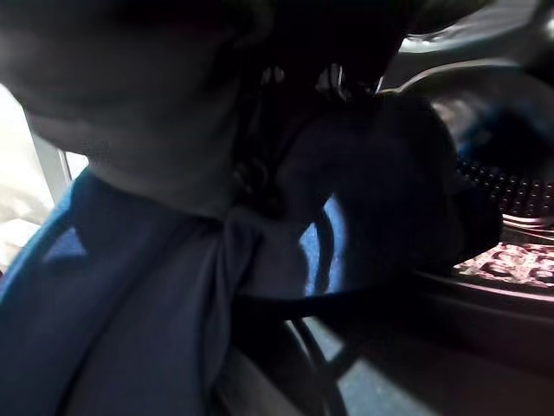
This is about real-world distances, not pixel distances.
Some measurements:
What's the length of the vector from the spot at (x=63, y=250) to the spot at (x=157, y=70)?
5.7 centimetres
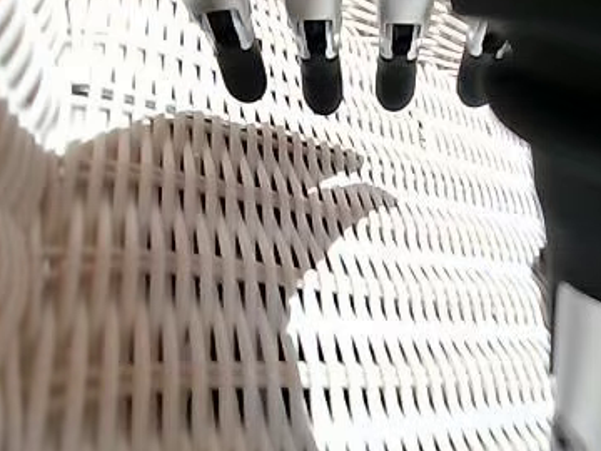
What's the length of the vector from the spot at (x=97, y=296) to the spot at (x=231, y=112)?
7.3 centimetres
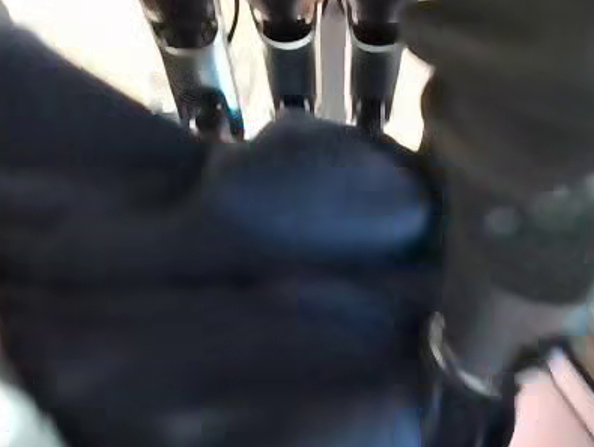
What's the length of the vector from the spot at (x=157, y=387) to the spot at (x=441, y=423)?
6.7 centimetres
